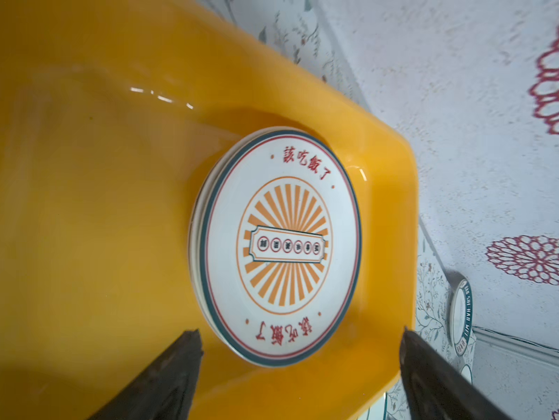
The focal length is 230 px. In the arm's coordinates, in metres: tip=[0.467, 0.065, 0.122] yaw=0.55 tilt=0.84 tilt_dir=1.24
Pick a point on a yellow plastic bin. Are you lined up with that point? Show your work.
Yellow plastic bin: at (126, 90)
Going straight down, the gripper lands at: (221, 299)
Offset right in the picture ≈ -0.046 m
Offset up in the picture ≈ 0.123 m
Picture right, in the arm's axes = (cos(yaw), sin(yaw)) = (cos(0.55), sin(0.55)) = (0.853, 0.523)
Picture up, in the arm's axes = (-sin(yaw), cos(yaw)) = (-0.523, 0.853)
Move = offset right · picture right + offset up · picture up = -0.046 · (0.853, 0.523) + 0.123 · (-0.523, 0.853) = (-0.104, 0.081) m
New position = tip + move = (0.467, 0.065) + (-0.104, 0.081) = (0.363, 0.146) m
Length of the move = √((-0.104)² + 0.081²) = 0.132 m
Lined up (within 0.02 m)? 0.132 ≥ 0.02, so no
